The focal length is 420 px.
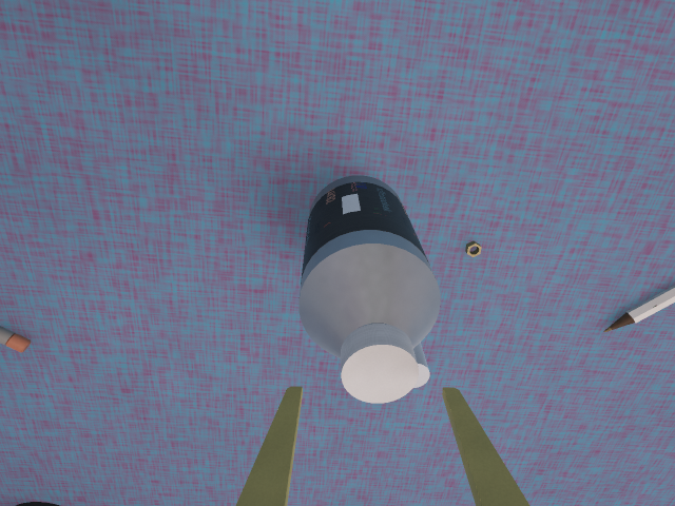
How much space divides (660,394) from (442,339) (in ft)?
0.708

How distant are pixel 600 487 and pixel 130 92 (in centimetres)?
55.9

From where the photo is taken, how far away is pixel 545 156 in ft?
0.914

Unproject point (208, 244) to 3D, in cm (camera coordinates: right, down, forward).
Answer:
(-9.3, -0.6, 30.3)

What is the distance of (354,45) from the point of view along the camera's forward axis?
9.70 inches

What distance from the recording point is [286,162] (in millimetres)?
277

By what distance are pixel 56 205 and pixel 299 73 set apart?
0.189 metres

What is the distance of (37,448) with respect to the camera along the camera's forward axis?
397 millimetres

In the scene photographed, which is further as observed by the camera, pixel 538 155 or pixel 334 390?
pixel 334 390

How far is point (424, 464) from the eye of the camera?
41.7cm

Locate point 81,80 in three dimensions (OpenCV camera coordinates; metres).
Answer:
(-0.154, -0.104, 0.252)

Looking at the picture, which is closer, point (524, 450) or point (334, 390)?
point (334, 390)

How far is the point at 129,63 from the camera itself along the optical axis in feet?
0.816

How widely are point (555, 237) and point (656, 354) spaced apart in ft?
0.521

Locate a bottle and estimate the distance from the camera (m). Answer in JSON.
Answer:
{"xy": [367, 287], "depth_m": 0.178}

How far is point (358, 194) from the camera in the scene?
247 mm

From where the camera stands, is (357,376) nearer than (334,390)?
Yes

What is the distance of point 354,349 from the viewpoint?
159 millimetres

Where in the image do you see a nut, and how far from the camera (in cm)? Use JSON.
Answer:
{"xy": [474, 252], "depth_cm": 30.8}
